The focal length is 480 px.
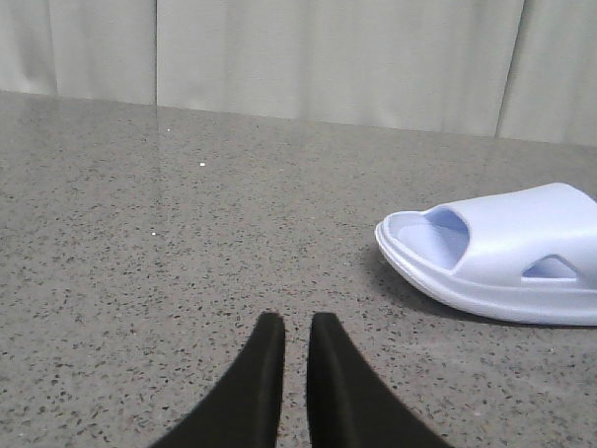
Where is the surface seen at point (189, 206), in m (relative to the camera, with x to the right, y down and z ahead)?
(-0.082, -0.013, 0.365)

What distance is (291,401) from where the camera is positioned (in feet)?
0.685

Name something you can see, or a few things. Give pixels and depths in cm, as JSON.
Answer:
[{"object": "slipper", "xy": [507, 254], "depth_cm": 26.1}]

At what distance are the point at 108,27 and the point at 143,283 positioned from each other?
1.377 ft

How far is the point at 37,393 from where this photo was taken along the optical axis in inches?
7.86

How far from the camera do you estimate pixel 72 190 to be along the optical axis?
370 mm

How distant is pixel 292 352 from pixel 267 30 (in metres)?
0.451

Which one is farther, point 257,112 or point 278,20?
point 257,112

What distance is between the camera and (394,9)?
0.571 meters

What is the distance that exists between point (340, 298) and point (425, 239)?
0.072 metres

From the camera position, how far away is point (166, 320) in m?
0.247

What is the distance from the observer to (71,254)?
29.3cm

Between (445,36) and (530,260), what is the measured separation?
41.0cm

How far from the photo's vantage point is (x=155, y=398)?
0.666 feet

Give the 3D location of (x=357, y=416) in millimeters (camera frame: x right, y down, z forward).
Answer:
(9, 29, 74)

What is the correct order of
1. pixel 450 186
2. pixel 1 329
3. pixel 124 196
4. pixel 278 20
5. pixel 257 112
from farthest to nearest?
pixel 257 112 → pixel 278 20 → pixel 450 186 → pixel 124 196 → pixel 1 329

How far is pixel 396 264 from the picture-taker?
0.270 m

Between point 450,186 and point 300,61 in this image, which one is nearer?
point 450,186
